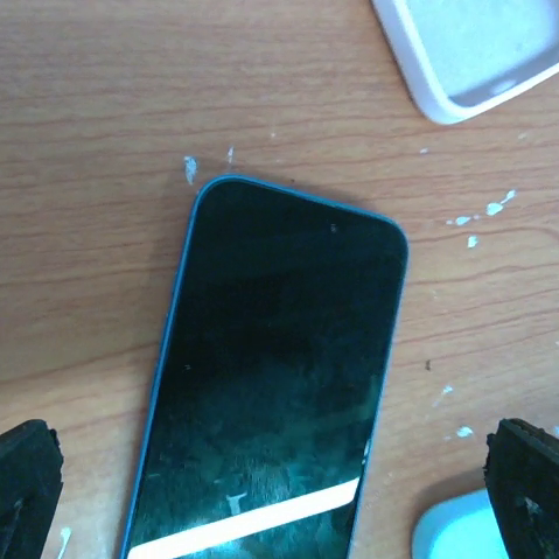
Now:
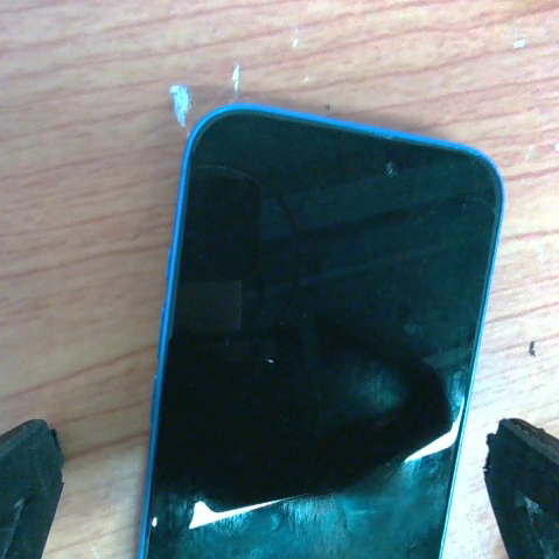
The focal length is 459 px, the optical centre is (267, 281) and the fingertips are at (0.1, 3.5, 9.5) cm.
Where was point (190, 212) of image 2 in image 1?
[193, 248]
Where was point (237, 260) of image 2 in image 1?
[223, 284]
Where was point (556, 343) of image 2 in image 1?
[445, 362]
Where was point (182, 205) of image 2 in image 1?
[188, 243]
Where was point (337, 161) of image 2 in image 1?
[297, 221]
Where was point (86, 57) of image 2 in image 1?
[127, 131]
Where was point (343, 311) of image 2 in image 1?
[295, 327]
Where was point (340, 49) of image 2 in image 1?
[303, 142]
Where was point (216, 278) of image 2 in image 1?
[207, 296]
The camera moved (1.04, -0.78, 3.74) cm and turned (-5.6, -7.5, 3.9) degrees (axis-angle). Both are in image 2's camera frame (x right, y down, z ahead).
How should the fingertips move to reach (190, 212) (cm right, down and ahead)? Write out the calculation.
Match in image 1: (193, 248)
Lens distortion: small
Corrected for the turn = (193, 248) rotated by (5.6, 7.5, -3.9) degrees = (250, 206)
Parallax in x = 250 − 190 = 60 px
Pixels from centre = 250 − 267 = -17 px
Depth = (focal length × move right − pixels from centre × move ahead) ÷ parallax = (459 × 1.04 − (-17) × 3.74) ÷ 60 = (477.36 − (-63.58)) ÷ 60 = 540.94 ÷ 60 = 9.0 cm
Right of the camera = (x − centre x) × depth ÷ focal length = (190 − 267) × 9.0 ÷ 459 = -1.5 cm
Down from the camera = (y − centre y) × depth ÷ focal length = (212 − 281) × 9.0 ÷ 459 = -1.4 cm
From the fingertips = (right, down, depth) − fingertips = (-1.5, -1.4, 9.0) − (0.1, 3.5, 9.5) = (-1.6, -4.9, -0.5) cm
Between the fingers? no
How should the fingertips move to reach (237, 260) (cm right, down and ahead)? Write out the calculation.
Match in image 1: (223, 284)
Lens distortion: small
Corrected for the turn = (223, 284) rotated by (5.6, 7.5, -3.9) degrees = (282, 240)
Parallax in x = 282 − 237 = 45 px
Pixels from centre = 282 − 267 = 15 px
Depth = (focal length × move right − pixels from centre × move ahead) ÷ parallax = (459 × 1.04 − 15 × 3.74) ÷ 45 = (477.36 − 56.1) ÷ 45 = 421.26 ÷ 45 = 9.4 cm
Right of the camera = (x − centre x) × depth ÷ focal length = (237 − 267) × 9.4 ÷ 459 = -0.6 cm
Down from the camera = (y − centre y) × depth ÷ focal length = (260 − 281) × 9.4 ÷ 459 = -0.4 cm
From the fingertips = (right, down, depth) − fingertips = (-0.6, -0.4, 9.4) − (0.1, 3.5, 9.5) = (-0.7, -3.9, -0.1) cm
Between the fingers? no
